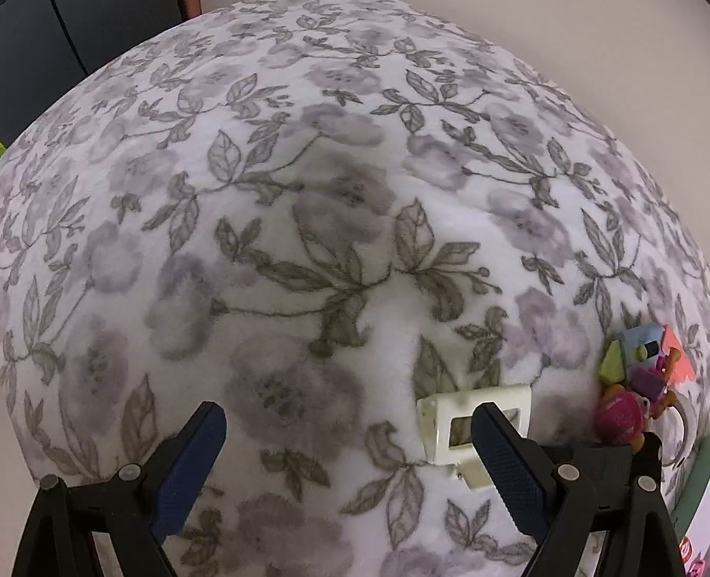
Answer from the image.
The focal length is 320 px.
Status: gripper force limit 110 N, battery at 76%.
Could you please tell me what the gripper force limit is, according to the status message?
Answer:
The gripper force limit is 110 N.
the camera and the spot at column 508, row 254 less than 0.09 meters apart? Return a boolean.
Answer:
False
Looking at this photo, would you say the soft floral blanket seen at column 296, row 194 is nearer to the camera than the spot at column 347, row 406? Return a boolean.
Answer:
False
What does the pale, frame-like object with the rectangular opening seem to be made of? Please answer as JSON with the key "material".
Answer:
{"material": "plastic"}
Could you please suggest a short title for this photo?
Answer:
Gripper over floral fabric
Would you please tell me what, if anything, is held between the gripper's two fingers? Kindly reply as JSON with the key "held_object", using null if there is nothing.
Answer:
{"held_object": null}
